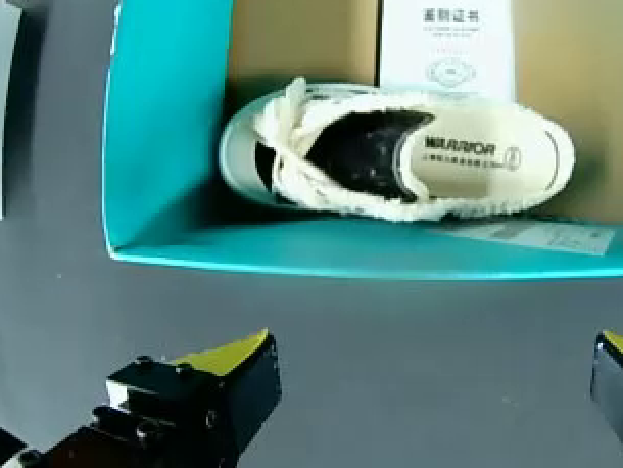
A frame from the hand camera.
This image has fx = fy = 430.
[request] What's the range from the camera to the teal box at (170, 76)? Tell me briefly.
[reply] Depth: 28.9 cm.
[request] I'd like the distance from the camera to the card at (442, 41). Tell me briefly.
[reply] Somewhere near 31.5 cm.
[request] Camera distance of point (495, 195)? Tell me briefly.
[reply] 29.1 cm or so.
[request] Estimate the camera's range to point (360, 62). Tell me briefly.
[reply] 33.7 cm or so.
